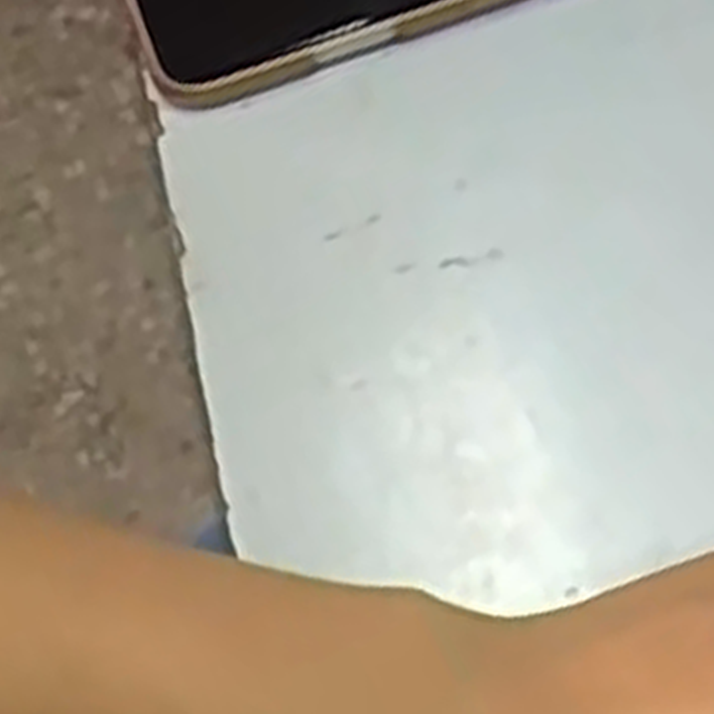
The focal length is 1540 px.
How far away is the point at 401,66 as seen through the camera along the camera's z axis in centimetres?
39.8

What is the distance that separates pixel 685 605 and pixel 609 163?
133 mm

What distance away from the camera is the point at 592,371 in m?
0.36

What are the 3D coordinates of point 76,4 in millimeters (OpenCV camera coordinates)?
(-239, -301, 1326)

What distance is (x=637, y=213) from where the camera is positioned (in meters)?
0.38

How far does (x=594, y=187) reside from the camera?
0.38 metres

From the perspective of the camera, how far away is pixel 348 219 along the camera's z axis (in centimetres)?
38.6

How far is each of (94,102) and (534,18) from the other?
3.178 ft

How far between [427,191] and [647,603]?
0.13m

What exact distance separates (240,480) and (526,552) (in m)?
0.07

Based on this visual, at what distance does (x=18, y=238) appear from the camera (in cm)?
128.2

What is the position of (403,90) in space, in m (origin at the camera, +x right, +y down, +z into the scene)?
(0.012, -0.069, 0.395)

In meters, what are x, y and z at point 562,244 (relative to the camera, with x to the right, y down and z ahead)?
(0.051, -0.028, 0.377)

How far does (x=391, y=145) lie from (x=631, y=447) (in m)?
0.10

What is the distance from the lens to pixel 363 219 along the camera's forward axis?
15.17 inches

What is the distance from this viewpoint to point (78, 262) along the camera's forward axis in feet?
4.05

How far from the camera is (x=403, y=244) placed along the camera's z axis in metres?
0.38
